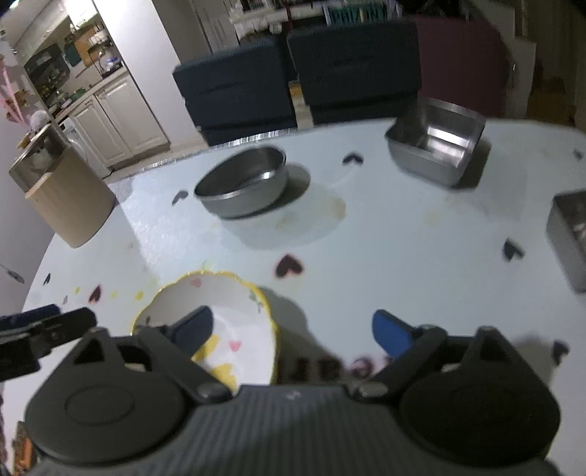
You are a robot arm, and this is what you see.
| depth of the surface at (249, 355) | 21.3cm |
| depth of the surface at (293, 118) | 75.5cm |
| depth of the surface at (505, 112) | 140.3cm |
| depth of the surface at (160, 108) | 182.4cm |
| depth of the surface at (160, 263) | 31.7cm |
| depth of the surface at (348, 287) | 24.0cm |
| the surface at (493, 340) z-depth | 6.8cm |
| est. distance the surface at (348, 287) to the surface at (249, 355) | 10.5cm |
